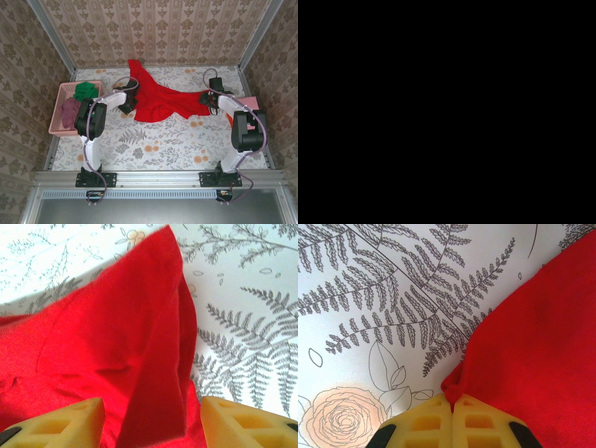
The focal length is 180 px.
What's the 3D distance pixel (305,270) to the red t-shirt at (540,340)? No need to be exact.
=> 11 cm.
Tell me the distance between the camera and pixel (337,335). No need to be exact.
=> 8 cm.
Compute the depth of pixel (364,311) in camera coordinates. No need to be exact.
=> 8 cm.
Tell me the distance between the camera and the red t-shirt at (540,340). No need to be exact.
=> 9 cm.
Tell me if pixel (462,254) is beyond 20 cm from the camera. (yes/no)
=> No.
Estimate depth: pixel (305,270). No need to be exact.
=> 7 cm.
